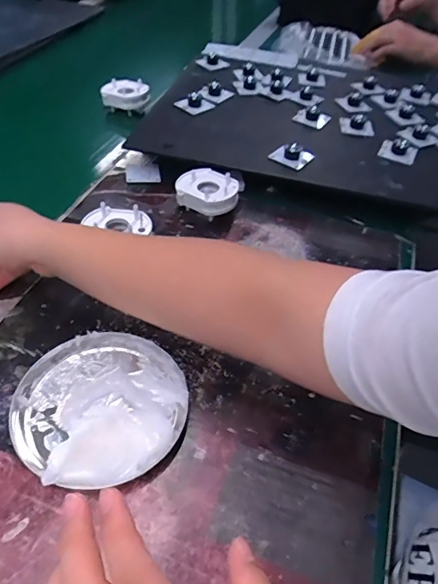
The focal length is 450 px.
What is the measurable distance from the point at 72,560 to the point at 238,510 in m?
0.150

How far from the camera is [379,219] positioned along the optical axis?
569 mm

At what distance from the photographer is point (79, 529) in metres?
0.195

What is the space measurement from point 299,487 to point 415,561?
3.25 inches

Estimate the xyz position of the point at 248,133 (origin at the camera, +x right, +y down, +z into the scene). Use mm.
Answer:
(39, -209, 597)

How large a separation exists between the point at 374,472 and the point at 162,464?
0.510 feet

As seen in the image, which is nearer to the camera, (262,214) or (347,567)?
(347,567)

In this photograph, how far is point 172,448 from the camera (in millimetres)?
327

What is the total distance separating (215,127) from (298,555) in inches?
20.28

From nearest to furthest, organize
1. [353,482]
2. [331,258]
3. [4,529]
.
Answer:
[4,529] < [353,482] < [331,258]

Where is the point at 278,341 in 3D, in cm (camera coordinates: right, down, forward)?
(4.2, 3.4, 31.6)

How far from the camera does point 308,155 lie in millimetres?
566

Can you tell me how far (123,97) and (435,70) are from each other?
0.707 m

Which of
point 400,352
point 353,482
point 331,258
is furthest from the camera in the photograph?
point 331,258

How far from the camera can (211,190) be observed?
531 mm

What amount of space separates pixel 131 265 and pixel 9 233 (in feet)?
0.365

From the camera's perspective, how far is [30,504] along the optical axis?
30.4 cm

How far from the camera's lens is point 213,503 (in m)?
0.312

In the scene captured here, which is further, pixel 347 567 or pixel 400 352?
pixel 347 567

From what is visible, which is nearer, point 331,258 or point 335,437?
point 335,437

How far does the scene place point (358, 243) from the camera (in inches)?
20.20

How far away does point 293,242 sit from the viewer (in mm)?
509

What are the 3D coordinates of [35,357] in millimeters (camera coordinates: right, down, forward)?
(-155, 55, 384)
